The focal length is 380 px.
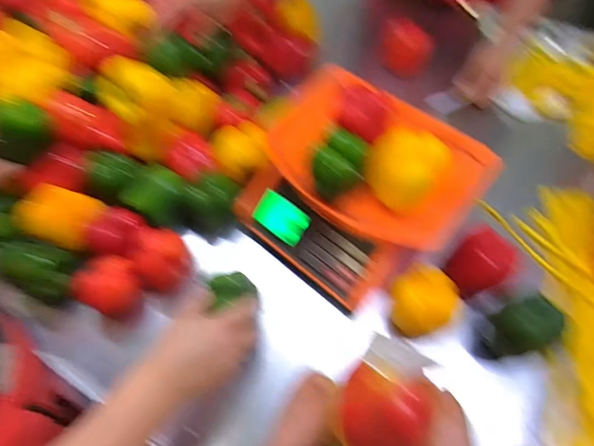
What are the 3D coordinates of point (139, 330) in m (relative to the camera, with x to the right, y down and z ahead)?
(-0.232, 0.158, 0.550)

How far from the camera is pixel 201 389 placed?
0.392 metres

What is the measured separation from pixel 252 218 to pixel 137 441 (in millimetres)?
322

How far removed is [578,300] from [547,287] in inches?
1.61

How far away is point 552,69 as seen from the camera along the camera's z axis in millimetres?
825

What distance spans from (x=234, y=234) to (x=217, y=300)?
0.610ft

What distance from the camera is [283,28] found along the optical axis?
0.765 meters

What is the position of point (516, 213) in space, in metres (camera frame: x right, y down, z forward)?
(0.378, -0.017, 0.646)

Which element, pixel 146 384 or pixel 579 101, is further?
pixel 579 101

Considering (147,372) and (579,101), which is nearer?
(147,372)

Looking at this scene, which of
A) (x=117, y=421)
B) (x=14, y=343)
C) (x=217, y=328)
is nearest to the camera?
(x=117, y=421)

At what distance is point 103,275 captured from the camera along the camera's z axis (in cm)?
49.9

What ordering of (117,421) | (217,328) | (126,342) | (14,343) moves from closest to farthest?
(117,421) → (217,328) → (14,343) → (126,342)

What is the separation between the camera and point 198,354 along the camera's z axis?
388 mm

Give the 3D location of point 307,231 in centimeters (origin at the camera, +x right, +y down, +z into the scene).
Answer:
(1.6, 1.3, 55.4)

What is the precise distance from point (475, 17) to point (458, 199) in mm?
612

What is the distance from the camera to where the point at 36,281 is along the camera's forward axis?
513 mm

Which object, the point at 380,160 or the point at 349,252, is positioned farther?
the point at 349,252

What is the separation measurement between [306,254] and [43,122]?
46.0cm

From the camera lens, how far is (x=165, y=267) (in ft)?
1.783

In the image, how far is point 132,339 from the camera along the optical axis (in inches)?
21.54

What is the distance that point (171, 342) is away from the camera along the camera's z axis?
0.378 metres

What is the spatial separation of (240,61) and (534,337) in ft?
2.125
